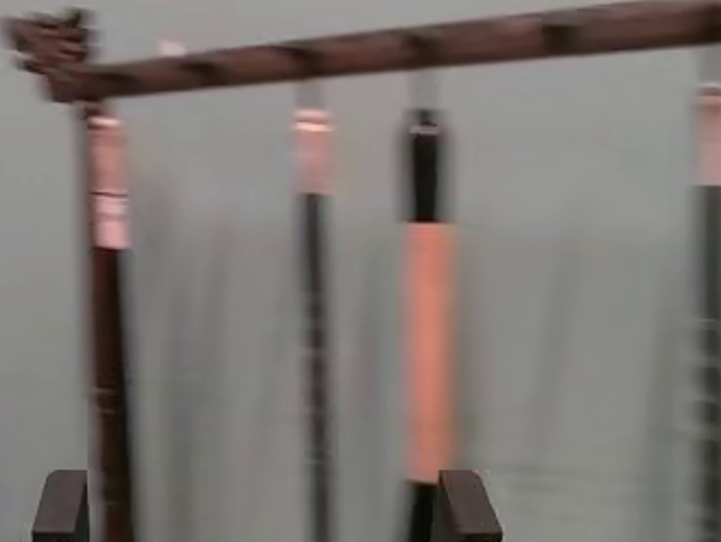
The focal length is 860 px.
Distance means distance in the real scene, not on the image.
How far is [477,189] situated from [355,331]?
8.7 cm

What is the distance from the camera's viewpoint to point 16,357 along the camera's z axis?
0.487m

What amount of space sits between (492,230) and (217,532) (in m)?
0.215

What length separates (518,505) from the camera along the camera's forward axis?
0.396 metres

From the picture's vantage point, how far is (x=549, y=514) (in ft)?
1.285

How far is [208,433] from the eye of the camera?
448 millimetres

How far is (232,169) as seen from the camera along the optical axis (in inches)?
16.56

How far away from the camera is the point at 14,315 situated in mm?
483

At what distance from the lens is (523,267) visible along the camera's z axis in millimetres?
382

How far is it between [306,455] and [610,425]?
5.56 inches

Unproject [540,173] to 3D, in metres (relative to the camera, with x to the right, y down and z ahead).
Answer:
(0.074, -0.041, 0.374)

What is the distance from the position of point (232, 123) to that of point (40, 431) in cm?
22.0

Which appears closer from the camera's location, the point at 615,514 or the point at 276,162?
the point at 615,514

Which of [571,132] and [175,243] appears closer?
[571,132]

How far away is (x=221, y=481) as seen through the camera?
1.472 ft

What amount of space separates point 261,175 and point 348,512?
0.168 m

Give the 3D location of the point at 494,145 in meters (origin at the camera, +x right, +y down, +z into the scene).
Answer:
(0.056, -0.054, 0.380)

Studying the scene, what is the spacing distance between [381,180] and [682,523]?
188 mm

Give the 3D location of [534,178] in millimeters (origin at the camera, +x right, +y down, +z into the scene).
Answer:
(71, -40, 376)

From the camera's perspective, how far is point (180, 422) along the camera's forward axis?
1.486 feet
